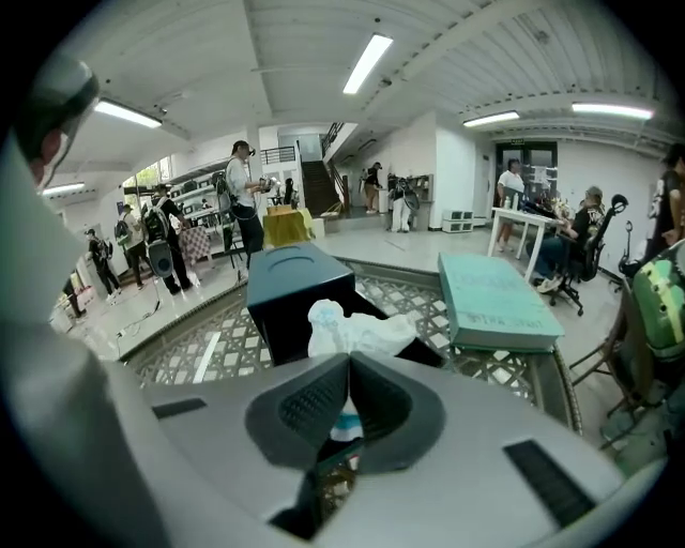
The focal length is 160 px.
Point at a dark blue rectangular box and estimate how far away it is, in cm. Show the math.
Location: (298, 286)
Opposite edges: (251, 319), (352, 271)
Size in pixels = √((352 - 251)² + (319 - 271)²) = 112 px
True size ≈ 14.5 cm
Depth = focal length × true size / size in pixels = 160 × 14.5 / 112 = 20.7 cm
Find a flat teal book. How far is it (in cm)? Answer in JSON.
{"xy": [493, 298], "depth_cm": 20.9}
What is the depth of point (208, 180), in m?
2.425
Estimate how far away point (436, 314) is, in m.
0.258
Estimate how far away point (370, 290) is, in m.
0.344
